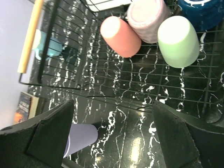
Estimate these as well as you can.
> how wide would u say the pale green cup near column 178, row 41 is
My estimate is 6.8 centimetres.
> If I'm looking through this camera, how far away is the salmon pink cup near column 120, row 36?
31.1 centimetres, roughly.
